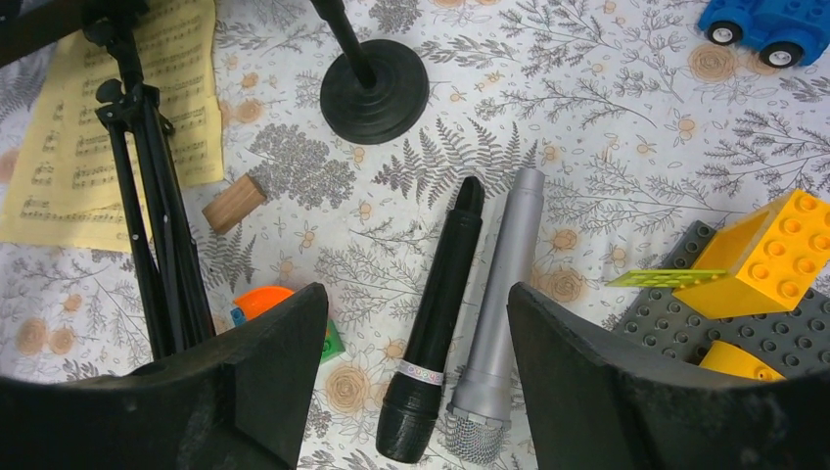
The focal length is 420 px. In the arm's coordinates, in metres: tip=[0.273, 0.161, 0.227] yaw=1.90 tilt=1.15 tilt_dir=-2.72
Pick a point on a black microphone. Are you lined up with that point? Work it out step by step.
Black microphone: at (440, 305)
Where the gripper would land if it went straight down: (473, 327)
Gap right in the image ≈ -0.022 m
Gap up in the image ≈ 0.017 m
Image right, in the arm's axes = (cos(yaw), sin(yaw)) = (cos(1.90), sin(1.90)) = (-0.323, 0.946)
Image up, in the arm's axes = (-sin(yaw), cos(yaw)) = (-0.946, -0.323)
Move = gap right · image right + gap up · image up = -0.022 · (-0.323, 0.946) + 0.017 · (-0.946, -0.323) = (-0.009, -0.026) m
Goal = tip + move = (0.273, 0.161) + (-0.009, -0.026) = (0.264, 0.135) m
Length of the move = √((-0.009)² + (-0.026)²) = 0.028 m
Lined up (within 0.02 m)? 0.028 ≥ 0.02, so no
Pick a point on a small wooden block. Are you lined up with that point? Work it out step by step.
Small wooden block: at (235, 203)
Where the gripper would land if it went straight down: (473, 327)
Gap right in the image ≈ -0.226 m
Gap up in the image ≈ 0.124 m
Image right, in the arm's axes = (cos(yaw), sin(yaw)) = (cos(1.90), sin(1.90)) = (-0.323, 0.946)
Image up, in the arm's axes = (-sin(yaw), cos(yaw)) = (-0.946, -0.323)
Move = gap right · image right + gap up · image up = -0.226 · (-0.323, 0.946) + 0.124 · (-0.946, -0.323) = (-0.044, -0.254) m
Goal = tip + move = (0.273, 0.161) + (-0.044, -0.254) = (0.229, -0.093) m
Length of the move = √((-0.044)² + (-0.254)²) = 0.258 m
Lined up (within 0.02 m)? 0.258 ≥ 0.02, so no
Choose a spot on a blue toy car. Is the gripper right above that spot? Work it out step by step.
Blue toy car: at (759, 23)
Where the gripper would land if it went straight down: (473, 327)
Gap right in the image ≈ 0.249 m
Gap up in the image ≈ 0.239 m
Image right, in the arm's axes = (cos(yaw), sin(yaw)) = (cos(1.90), sin(1.90)) = (-0.323, 0.946)
Image up, in the arm's axes = (-sin(yaw), cos(yaw)) = (-0.946, -0.323)
Move = gap right · image right + gap up · image up = 0.249 · (-0.323, 0.946) + 0.239 · (-0.946, -0.323) = (-0.307, 0.158) m
Goal = tip + move = (0.273, 0.161) + (-0.307, 0.158) = (-0.034, 0.319) m
Length of the move = √((-0.307)² + 0.158²) = 0.345 m
Lined up (within 0.02 m)? 0.345 ≥ 0.02, so no
